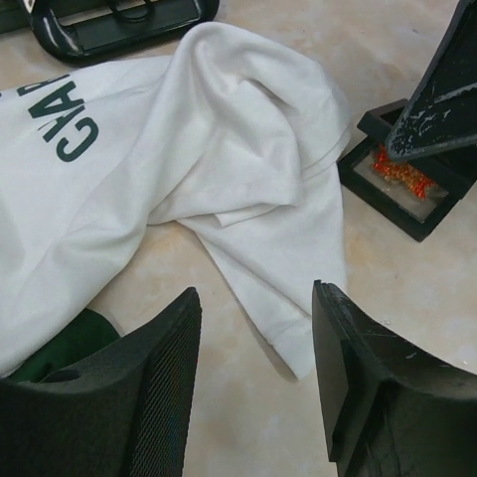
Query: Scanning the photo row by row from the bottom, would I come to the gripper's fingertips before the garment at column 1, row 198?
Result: Yes.
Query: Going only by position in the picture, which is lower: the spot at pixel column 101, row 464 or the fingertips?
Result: The spot at pixel column 101, row 464 is lower in the picture.
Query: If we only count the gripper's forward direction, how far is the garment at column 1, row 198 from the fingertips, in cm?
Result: Around 8.6 centimetres forward.
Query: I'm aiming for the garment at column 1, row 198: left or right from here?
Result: Left for the garment at column 1, row 198.
